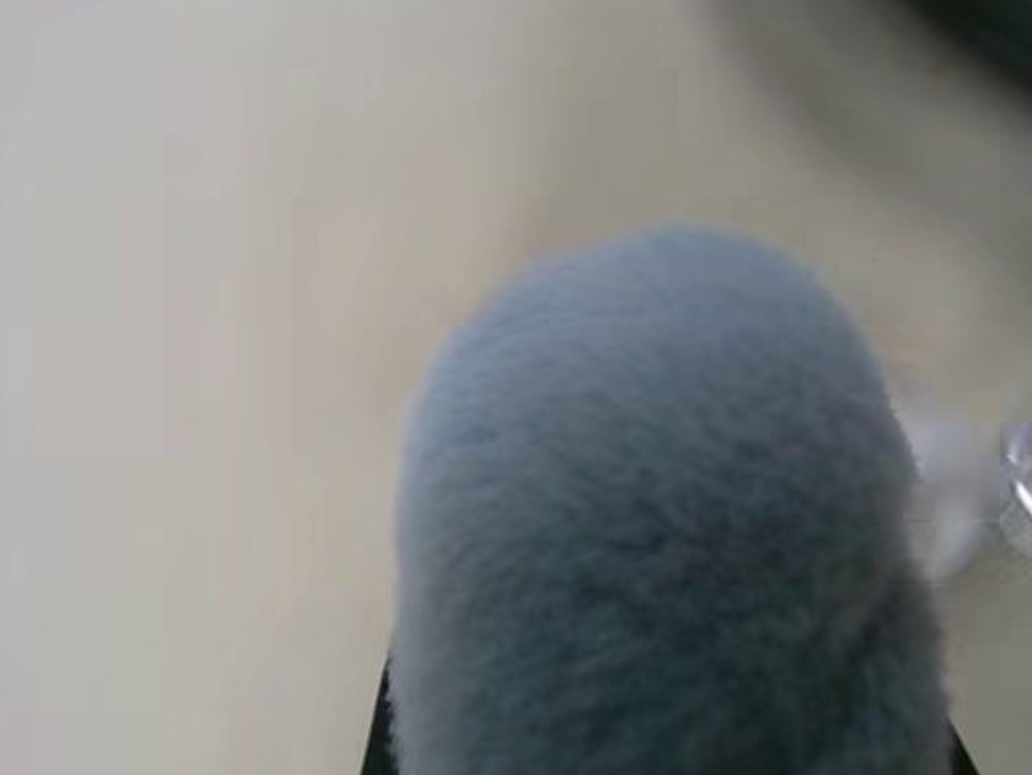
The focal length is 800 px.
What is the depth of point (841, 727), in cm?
8.0
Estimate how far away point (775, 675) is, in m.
0.080
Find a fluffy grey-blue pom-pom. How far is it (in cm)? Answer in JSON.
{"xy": [666, 633], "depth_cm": 8.1}
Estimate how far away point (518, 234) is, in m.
0.154
